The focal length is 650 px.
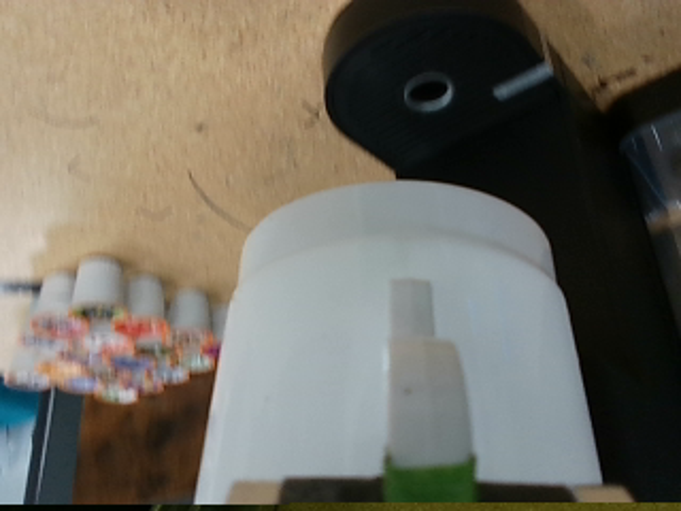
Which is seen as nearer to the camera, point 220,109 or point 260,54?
point 260,54

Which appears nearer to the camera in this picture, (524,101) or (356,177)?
(524,101)

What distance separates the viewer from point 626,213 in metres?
0.376

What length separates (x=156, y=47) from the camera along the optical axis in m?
0.366

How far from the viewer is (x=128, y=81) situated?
38.9 cm

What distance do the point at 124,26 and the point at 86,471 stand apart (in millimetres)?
671

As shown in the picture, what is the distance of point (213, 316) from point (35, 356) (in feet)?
0.613

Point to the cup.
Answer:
(309, 363)

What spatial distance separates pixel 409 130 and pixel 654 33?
5.87 inches

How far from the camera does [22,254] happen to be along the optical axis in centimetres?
56.8

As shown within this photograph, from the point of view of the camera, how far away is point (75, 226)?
0.531 meters

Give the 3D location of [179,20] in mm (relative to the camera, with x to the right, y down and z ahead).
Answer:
(-92, -125, 349)

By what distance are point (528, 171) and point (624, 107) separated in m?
0.102

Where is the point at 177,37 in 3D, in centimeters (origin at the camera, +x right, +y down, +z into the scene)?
(-9.6, -11.9, 36.0)

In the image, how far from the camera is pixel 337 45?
34.4 cm

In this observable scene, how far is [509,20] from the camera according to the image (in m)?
0.327

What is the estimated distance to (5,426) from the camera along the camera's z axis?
2.648 meters

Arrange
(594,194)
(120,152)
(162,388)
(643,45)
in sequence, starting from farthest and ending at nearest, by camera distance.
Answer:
(162,388) > (120,152) > (643,45) > (594,194)
